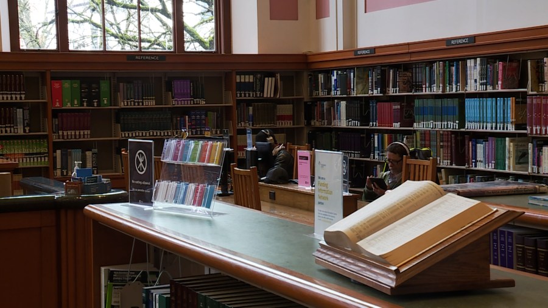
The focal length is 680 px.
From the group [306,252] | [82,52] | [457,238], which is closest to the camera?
[457,238]

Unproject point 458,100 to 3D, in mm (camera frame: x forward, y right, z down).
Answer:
(7242, 1962, -566)

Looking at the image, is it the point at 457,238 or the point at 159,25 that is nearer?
the point at 457,238

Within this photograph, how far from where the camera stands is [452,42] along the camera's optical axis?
23.6 ft

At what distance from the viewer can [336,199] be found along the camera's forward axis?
6.18 feet

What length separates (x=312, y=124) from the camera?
9.83 meters

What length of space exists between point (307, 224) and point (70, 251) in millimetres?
1453

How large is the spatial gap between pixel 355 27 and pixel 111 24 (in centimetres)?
349

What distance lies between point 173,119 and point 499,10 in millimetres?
4504

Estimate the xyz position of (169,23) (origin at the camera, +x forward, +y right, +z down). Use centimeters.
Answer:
(1019, -156, -195)

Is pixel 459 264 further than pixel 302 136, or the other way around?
pixel 302 136

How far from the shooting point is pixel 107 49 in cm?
977

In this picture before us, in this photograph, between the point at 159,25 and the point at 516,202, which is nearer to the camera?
the point at 516,202

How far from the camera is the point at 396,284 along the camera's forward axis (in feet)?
4.06

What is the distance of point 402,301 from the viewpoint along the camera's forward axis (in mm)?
1255

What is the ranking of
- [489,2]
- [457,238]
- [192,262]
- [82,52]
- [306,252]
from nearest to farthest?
[457,238] < [306,252] < [192,262] < [489,2] < [82,52]

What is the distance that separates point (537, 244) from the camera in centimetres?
258

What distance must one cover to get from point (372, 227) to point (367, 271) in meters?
0.11

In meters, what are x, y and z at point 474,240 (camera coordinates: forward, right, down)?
(1.31, 0.38, 0.17)

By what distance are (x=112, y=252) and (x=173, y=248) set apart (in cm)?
90

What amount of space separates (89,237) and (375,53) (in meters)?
5.75

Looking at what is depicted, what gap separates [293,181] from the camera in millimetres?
6641

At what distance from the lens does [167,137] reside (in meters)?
9.36
